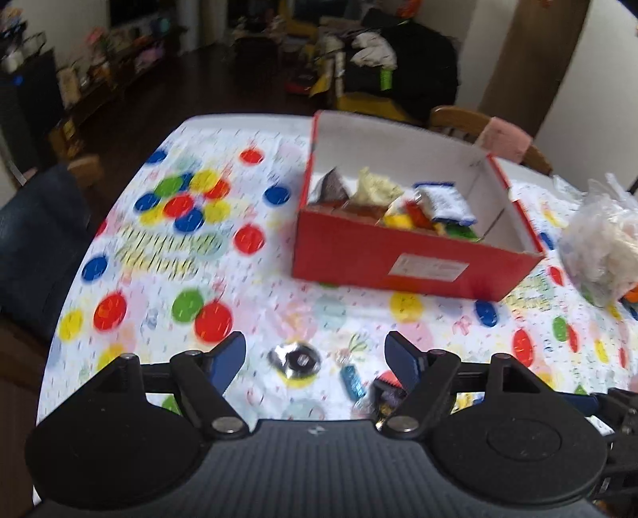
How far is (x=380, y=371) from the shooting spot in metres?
0.28

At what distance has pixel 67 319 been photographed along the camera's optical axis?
0.26 meters

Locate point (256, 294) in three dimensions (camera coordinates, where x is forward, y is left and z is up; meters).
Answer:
(0.316, 0.063, -0.031)

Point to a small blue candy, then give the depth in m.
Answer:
[351,380], 0.266 m

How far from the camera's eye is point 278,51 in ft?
8.70

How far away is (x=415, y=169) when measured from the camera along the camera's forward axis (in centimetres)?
43.5

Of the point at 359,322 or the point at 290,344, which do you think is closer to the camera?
the point at 290,344

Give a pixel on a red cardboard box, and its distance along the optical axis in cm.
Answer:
(414,259), 28.5 cm

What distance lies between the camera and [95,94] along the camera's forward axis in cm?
170.8

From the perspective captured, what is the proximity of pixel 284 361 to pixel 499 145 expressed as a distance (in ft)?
2.97

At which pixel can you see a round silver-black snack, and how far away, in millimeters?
(296,360), 274 millimeters

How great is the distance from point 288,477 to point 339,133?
1.394ft

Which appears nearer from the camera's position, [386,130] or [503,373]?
[503,373]

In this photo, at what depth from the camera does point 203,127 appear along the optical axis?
0.52 metres

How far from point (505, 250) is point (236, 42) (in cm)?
344.7

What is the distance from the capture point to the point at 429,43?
1447mm

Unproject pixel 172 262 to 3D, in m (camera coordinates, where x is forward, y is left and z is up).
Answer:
(0.327, 0.170, 0.003)

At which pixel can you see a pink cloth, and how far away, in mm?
(501, 136), 735 mm

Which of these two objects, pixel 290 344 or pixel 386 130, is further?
pixel 386 130

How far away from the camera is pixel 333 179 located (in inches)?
15.21

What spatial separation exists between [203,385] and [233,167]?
1.408ft
